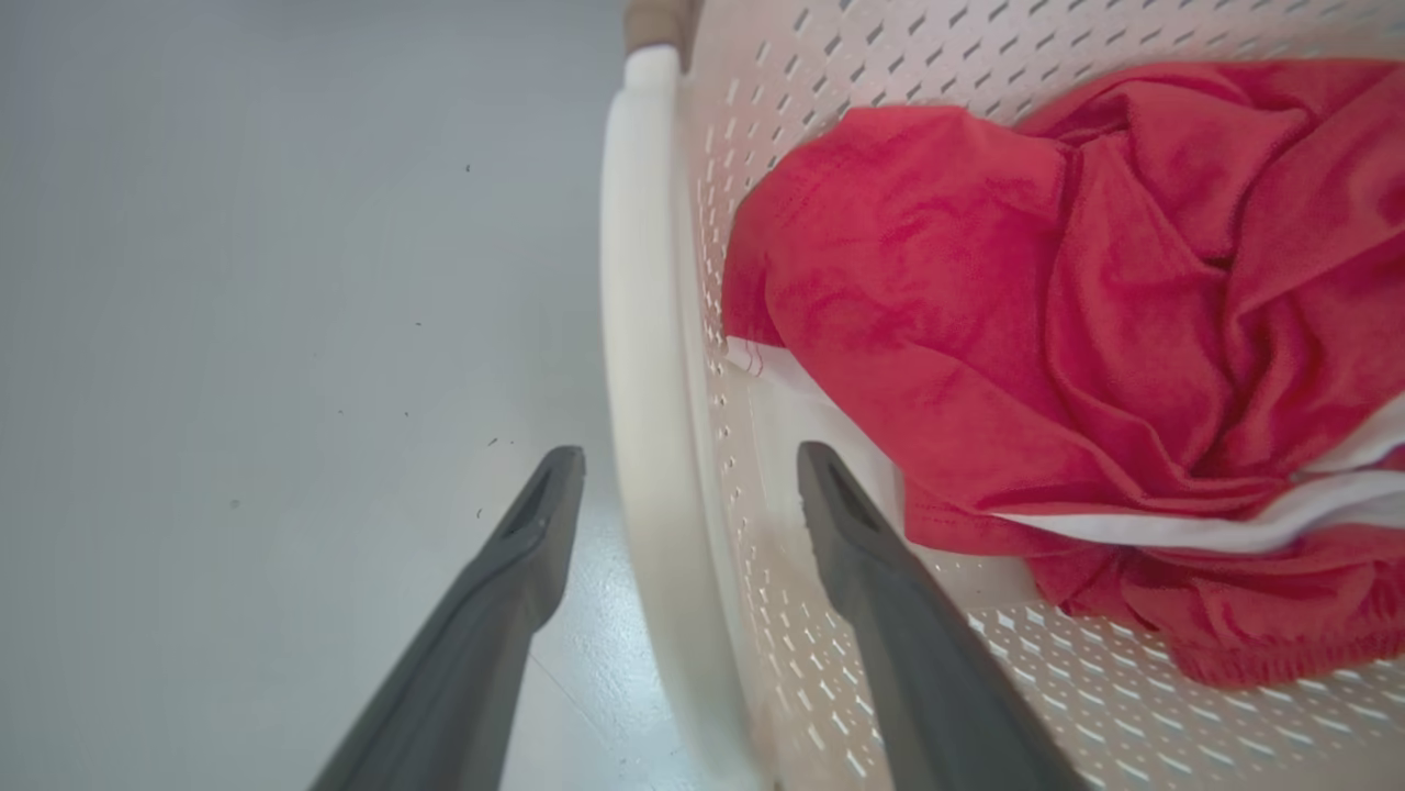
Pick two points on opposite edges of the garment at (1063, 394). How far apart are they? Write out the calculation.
Physical size ≈ 18.0 cm
Endpoints: (1063, 98), (1063, 606)
Size in the image = 606 - 98 = 508 px
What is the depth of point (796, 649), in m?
0.173
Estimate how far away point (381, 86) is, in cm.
23.6
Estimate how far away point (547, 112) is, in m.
0.235
